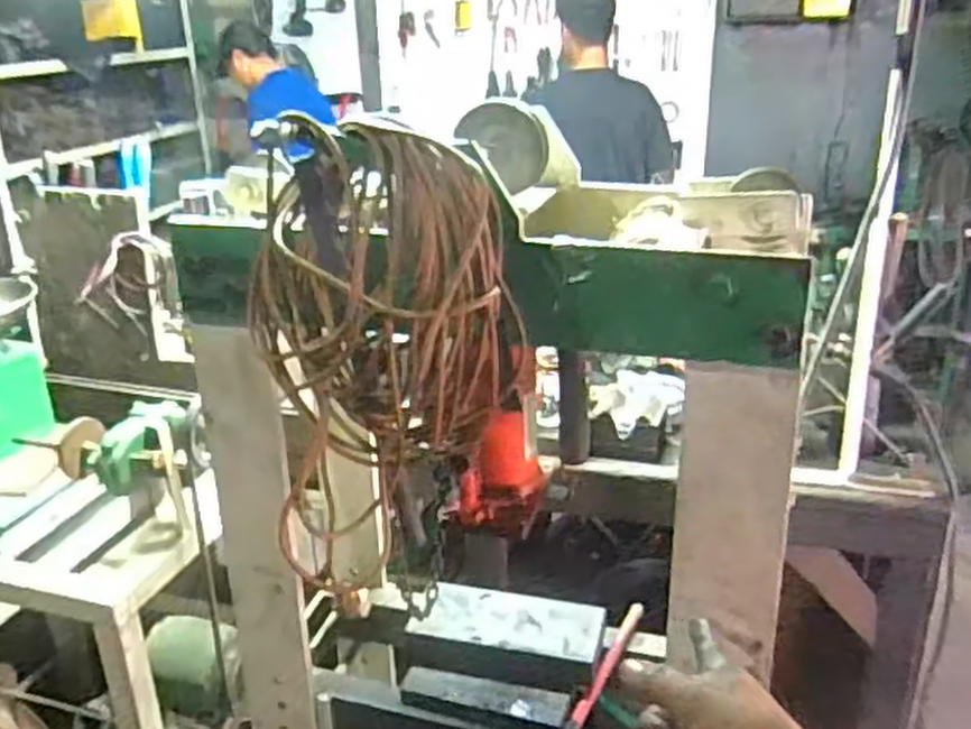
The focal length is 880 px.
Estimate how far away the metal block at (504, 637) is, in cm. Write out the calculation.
Opposite edges: (408, 620), (601, 653)
Physical span: about 31.8 cm
Span in the image = sqrt((601 - 408)^2 + (653 - 620)^2) = 196 px
Depth = focal length * physical span / span in the image = 880 * 31.8 / 196 = 142.8 cm
